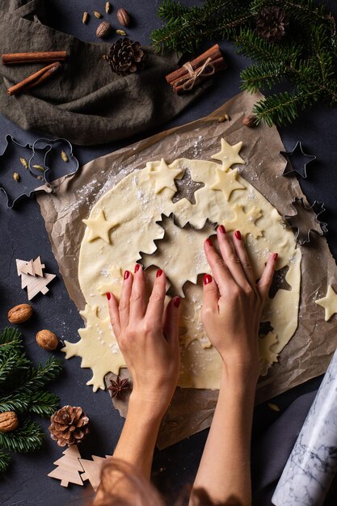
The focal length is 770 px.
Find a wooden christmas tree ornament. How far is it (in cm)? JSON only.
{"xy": [33, 276], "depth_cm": 109.1}
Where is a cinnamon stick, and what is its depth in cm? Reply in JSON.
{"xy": [195, 63], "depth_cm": 106.5}
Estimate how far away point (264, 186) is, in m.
1.080
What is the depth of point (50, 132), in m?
1.081
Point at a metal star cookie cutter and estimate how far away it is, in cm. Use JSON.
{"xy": [162, 238], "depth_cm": 107.3}
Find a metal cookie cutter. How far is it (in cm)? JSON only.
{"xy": [52, 158], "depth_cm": 109.1}
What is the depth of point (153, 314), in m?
1.040
